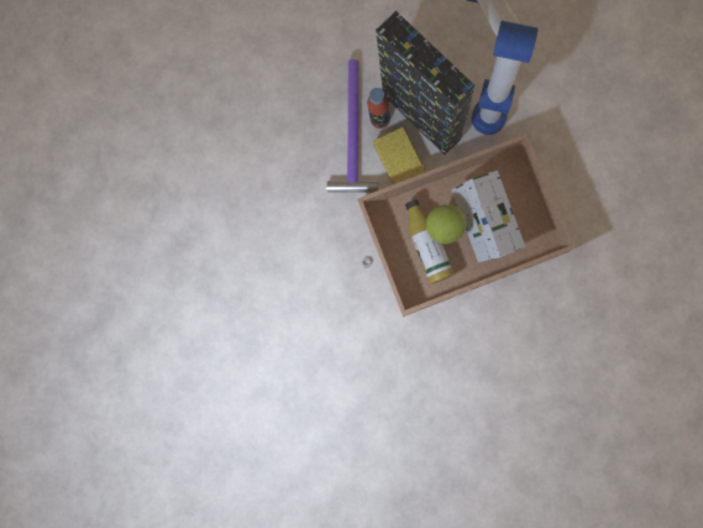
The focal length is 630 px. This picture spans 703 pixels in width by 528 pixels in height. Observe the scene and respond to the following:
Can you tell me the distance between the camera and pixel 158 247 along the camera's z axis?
1405 millimetres

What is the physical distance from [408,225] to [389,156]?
15.5 centimetres

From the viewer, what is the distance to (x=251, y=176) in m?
1.404

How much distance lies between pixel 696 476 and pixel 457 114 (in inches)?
34.72

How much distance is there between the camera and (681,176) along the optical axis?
131.4cm

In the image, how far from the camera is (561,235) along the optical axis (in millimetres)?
1280

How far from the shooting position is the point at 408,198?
1362mm

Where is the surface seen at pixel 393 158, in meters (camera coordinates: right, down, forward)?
(0.092, -0.228, 1.346)

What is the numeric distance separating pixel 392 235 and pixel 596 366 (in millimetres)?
513

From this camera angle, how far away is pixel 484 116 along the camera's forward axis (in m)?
1.309

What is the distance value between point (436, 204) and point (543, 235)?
0.239m

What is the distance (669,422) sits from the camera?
1260 millimetres

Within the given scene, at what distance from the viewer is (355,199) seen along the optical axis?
1.376 m

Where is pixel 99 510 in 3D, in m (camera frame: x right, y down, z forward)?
(-0.521, 0.509, 1.351)

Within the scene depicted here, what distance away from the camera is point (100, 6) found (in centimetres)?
148.4

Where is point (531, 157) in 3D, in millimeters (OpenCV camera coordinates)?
(377, -223, 1277)

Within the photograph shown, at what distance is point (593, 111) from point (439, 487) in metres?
0.877

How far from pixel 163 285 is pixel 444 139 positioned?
68.0cm
